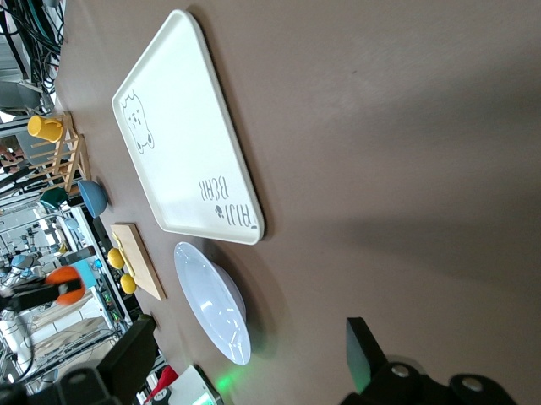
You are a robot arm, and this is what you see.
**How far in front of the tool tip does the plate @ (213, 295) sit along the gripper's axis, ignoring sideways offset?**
15.7 in

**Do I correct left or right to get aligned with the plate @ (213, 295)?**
Left

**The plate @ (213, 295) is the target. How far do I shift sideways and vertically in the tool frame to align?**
Left by 3.5 in, then down by 5.9 in

